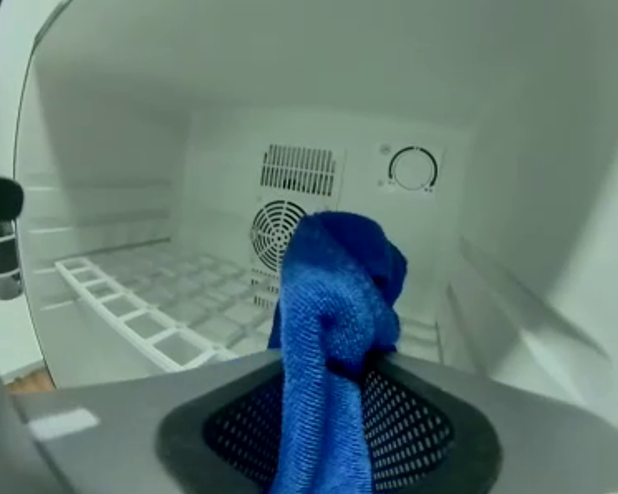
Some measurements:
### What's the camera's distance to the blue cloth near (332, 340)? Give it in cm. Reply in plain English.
The camera is separated from the blue cloth near (332, 340) by 8.8cm.

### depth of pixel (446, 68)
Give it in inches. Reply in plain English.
In this image, the depth of pixel (446, 68) is roughly 4.2in.

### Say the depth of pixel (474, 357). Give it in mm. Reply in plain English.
The distance from the camera to pixel (474, 357) is 106mm.

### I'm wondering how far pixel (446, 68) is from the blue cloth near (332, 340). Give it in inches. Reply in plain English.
The distance from the blue cloth near (332, 340) to pixel (446, 68) is 5.8in.

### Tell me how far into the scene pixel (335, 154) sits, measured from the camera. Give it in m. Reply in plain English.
Looking through the camera, pixel (335, 154) is about 0.241m away.

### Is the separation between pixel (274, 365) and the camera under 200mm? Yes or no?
Yes.

